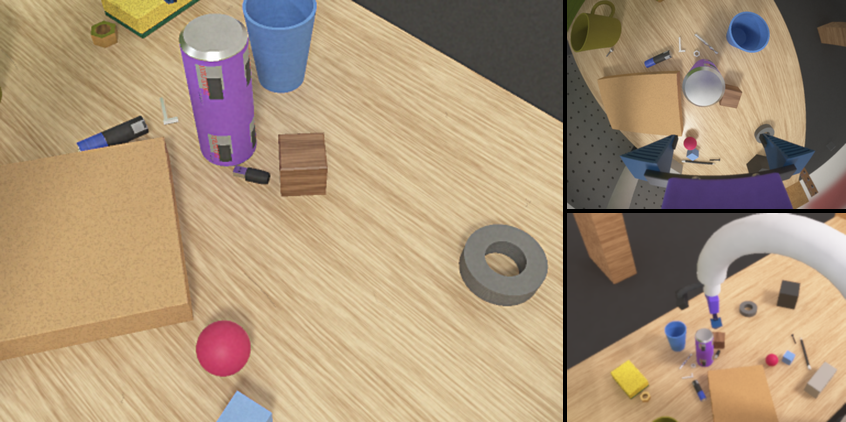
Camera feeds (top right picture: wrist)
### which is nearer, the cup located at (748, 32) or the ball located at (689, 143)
The cup.

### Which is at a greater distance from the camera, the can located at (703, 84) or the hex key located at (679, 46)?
The hex key.

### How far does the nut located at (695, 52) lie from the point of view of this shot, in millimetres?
~236 mm.

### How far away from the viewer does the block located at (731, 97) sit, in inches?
~9.7 in.

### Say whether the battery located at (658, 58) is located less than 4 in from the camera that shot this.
No.

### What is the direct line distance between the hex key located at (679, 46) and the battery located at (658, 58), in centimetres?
~5.5 cm.

